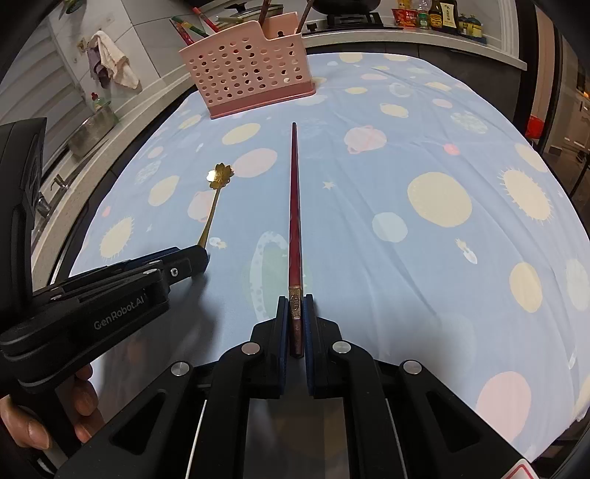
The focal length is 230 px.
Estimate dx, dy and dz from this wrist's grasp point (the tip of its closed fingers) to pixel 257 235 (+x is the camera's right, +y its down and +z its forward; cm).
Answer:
(-2.9, -4.5, 3.3)

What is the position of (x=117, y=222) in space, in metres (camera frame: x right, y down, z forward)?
(-0.240, -0.034, 0.236)

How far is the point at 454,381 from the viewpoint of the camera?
3.17 inches

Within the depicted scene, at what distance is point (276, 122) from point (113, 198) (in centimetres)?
28.6

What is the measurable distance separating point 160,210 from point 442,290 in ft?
0.86

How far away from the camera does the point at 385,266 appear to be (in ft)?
0.41

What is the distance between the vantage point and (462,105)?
21.1 cm

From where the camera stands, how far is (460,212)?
13.1 cm

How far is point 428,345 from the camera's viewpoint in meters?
0.10

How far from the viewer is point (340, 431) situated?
0.273ft

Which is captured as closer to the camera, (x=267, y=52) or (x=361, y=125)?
(x=361, y=125)

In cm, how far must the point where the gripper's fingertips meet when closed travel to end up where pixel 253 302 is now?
2.8

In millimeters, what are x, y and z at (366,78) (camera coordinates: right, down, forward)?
(119, -288, 297)

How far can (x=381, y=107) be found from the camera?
0.23 meters

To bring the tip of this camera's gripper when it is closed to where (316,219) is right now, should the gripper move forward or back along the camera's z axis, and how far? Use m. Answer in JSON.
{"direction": "forward", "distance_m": 0.028}

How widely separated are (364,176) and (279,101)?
0.736 feet

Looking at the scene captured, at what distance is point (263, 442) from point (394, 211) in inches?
6.42

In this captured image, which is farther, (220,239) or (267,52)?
(267,52)

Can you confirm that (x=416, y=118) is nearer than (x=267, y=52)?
Yes

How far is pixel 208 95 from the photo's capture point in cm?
29.8

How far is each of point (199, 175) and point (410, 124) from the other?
239 mm

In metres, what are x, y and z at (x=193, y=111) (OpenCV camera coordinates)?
(-0.228, -0.304, 0.404)

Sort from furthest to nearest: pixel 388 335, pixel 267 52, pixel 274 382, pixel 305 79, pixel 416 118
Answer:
1. pixel 305 79
2. pixel 267 52
3. pixel 416 118
4. pixel 388 335
5. pixel 274 382

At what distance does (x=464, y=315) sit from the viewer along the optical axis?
97mm

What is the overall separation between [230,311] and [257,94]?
0.32 metres

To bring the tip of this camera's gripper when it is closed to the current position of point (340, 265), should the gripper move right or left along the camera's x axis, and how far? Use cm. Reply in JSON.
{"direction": "right", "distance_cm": 2.5}

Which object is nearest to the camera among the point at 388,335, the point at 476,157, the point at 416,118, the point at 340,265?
the point at 388,335
